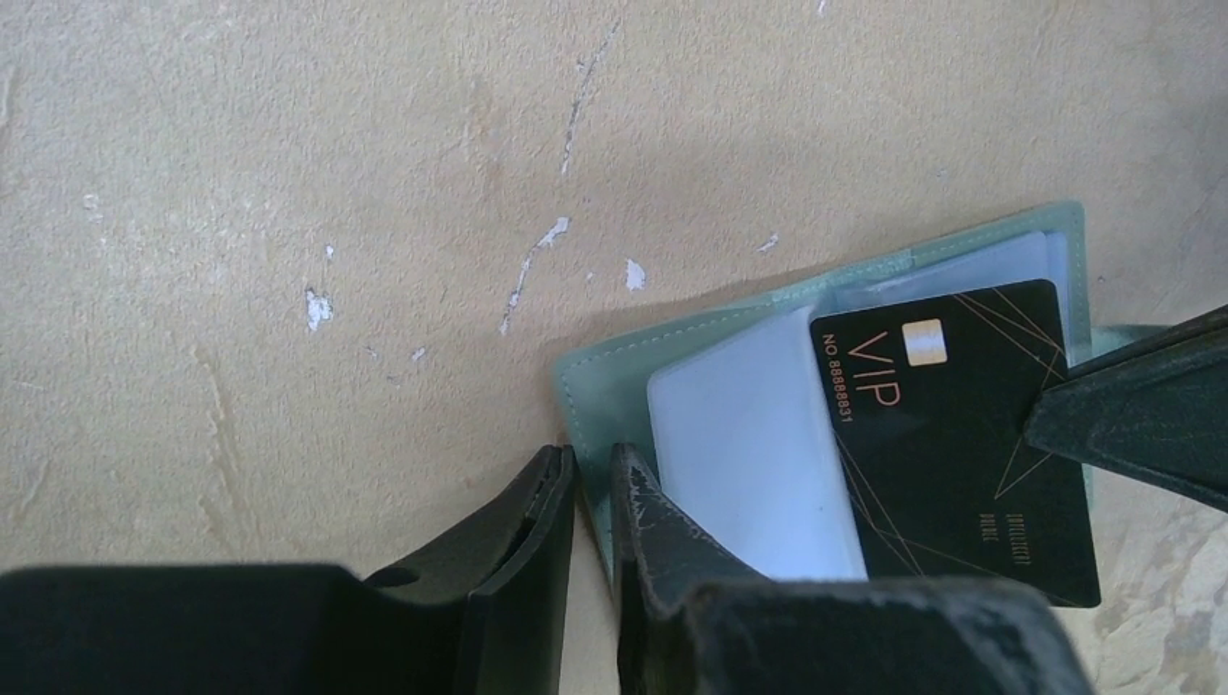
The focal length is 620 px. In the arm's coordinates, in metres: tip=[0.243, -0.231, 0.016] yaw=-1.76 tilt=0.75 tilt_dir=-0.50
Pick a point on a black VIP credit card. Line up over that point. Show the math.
Black VIP credit card: at (940, 365)
Where the gripper would land: (584, 451)
Offset right in the image ≈ 0.082 m
Offset up in the image ≈ 0.022 m
Image right, in the arm's axes = (cos(yaw), sin(yaw)) = (cos(-1.76), sin(-1.76)) = (-0.188, -0.982)
Image up, in the arm's axes = (-sin(yaw), cos(yaw)) = (0.982, -0.188)
Move = offset right · image right + offset up · image up = 0.082 · (-0.188, -0.982) + 0.022 · (0.982, -0.188) = (0.006, -0.085) m
Goal = tip + move = (0.243, -0.231) + (0.006, -0.085) = (0.249, -0.316) m
Length of the move = √(0.006² + (-0.085)²) = 0.085 m
Already lined up (within 0.02 m)? 0.085 ≥ 0.02, so no
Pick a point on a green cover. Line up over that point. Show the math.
Green cover: at (603, 372)
Where the gripper would land: (584, 451)
Offset right in the image ≈ 0.004 m
Offset up in the image ≈ 0.019 m
Image right, in the arm's axes = (cos(yaw), sin(yaw)) = (cos(-1.76), sin(-1.76)) = (-0.188, -0.982)
Image up, in the arm's axes = (-sin(yaw), cos(yaw)) = (0.982, -0.188)
Move = offset right · image right + offset up · image up = 0.004 · (-0.188, -0.982) + 0.019 · (0.982, -0.188) = (0.018, -0.007) m
Goal = tip + move = (0.243, -0.231) + (0.018, -0.007) = (0.261, -0.238) m
Length of the move = √(0.018² + (-0.007)²) = 0.019 m
Already lined up (within 0.02 m)? 0.019 < 0.02, so yes
